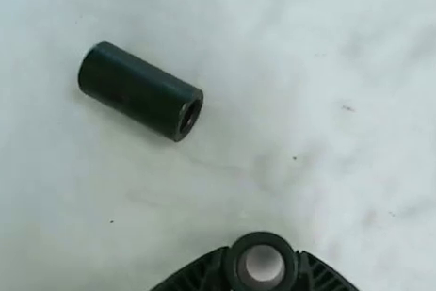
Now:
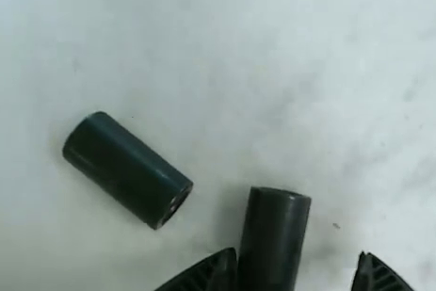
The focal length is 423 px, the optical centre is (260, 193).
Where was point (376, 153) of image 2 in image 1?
[374, 39]
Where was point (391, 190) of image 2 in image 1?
[396, 73]
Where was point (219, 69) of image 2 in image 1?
out of view
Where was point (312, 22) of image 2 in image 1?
out of view
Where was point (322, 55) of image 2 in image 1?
out of view
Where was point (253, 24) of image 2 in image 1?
out of view
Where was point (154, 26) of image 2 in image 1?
out of view
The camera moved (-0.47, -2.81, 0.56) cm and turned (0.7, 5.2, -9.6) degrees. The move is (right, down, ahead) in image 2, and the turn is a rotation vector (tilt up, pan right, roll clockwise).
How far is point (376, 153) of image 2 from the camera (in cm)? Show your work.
Match in image 1: (374, 39)
Lens distortion: small
Corrected for the turn = (374, 39) rotated by (-0.7, -5.2, 9.6) degrees = (356, 66)
Shift in y = 66 − 153 = -87 px
Pixels from centre = 66 − 193 = -127 px
Depth = (focal length × move down − pixels from centre × move ahead) / shift = (423 × (-2.81) − (-127) × 0.56) / (-87) = (-1188.63 − (-71.12)) / (-87) = -1117.51 / (-87) = 12.8 cm
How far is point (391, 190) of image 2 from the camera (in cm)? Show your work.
Match in image 1: (396, 73)
Lens distortion: small
Corrected for the turn = (396, 73) rotated by (-0.7, -5.2, 9.6) degrees = (372, 102)
Shift in y = 102 − 190 = -88 px
Pixels from centre = 102 − 193 = -91 px
Depth = (focal length × move down − pixels from centre × move ahead) / shift = (423 × (-2.81) − (-91) × 0.56) / (-88) = (-1188.63 − (-50.96)) / (-88) = -1137.67 / (-88) = 12.9 cm
